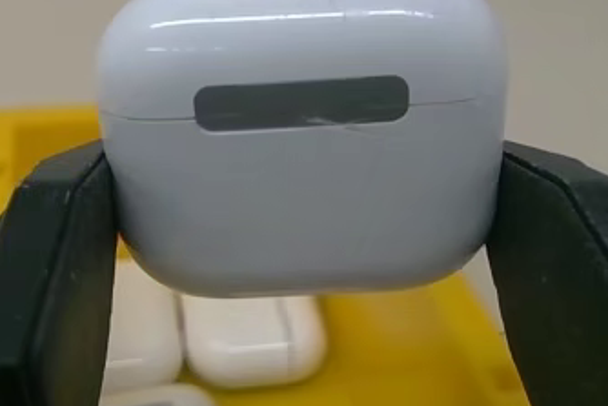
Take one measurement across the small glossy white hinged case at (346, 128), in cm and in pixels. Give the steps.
Physical size ≈ 4.7 cm
Edge pixels: (105, 142), (503, 119)
Apparent size = √((503 - 105)² + (142 - 119)²) = 399 px
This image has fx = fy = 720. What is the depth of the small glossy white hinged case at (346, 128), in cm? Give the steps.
Distance from the camera = focal length × physical size / apparent size = 720 × 4.7 / 399 = 8.5 cm
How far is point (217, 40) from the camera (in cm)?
8.1
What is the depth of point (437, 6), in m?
0.081
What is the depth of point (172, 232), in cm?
8.9
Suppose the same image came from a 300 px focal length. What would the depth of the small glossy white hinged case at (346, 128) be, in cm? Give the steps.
Distance from the camera = focal length × physical size / apparent size = 300 × 4.7 / 399 = 3.5 cm
